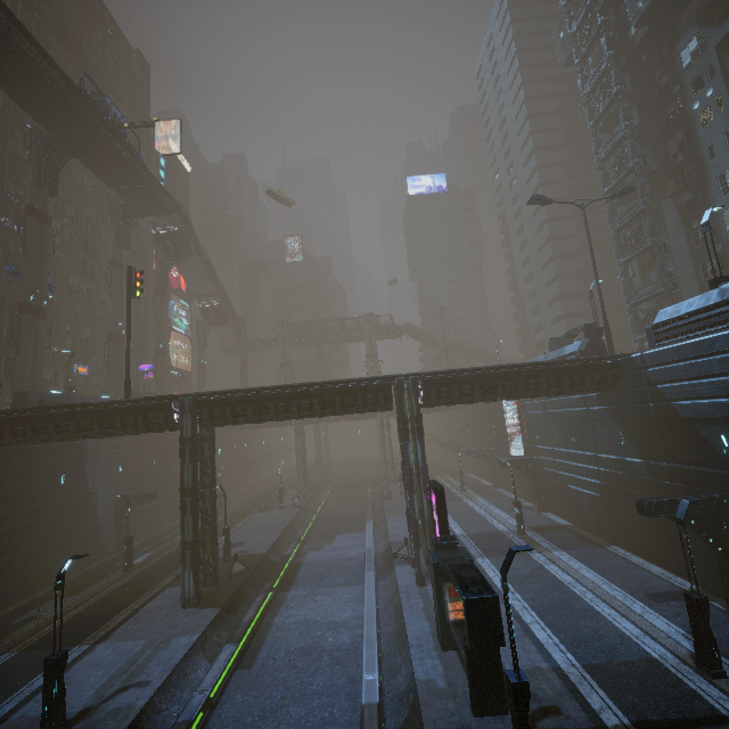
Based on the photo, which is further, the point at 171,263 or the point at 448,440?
the point at 448,440

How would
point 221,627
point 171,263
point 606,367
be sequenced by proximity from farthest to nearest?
point 171,263, point 606,367, point 221,627

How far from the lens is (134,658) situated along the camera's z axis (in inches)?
643

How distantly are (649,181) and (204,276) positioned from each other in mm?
56819

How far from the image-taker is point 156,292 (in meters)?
52.0

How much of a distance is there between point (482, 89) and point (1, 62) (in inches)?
3089

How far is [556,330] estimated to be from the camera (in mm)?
55344

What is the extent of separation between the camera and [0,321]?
34031mm

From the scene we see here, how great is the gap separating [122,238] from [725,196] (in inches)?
2341

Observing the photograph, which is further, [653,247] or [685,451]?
[653,247]

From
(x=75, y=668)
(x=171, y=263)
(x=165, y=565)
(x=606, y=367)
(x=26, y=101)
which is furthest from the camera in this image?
(x=171, y=263)

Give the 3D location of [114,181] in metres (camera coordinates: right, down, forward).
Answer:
(-27.65, -20.22, 40.31)

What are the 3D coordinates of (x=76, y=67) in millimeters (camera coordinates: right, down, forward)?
(-39059, -40296, 49500)

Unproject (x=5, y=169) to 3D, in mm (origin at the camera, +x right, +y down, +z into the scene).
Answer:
(-35494, -19294, 36000)

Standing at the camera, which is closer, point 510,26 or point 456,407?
point 456,407

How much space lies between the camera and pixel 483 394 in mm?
22547

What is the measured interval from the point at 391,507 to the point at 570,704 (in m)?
29.4

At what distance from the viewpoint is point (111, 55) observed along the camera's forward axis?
187 ft

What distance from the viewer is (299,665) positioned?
651 inches

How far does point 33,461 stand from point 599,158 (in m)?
58.0

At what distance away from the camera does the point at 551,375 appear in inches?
877

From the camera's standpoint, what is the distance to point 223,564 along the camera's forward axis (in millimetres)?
27344

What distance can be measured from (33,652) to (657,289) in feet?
165
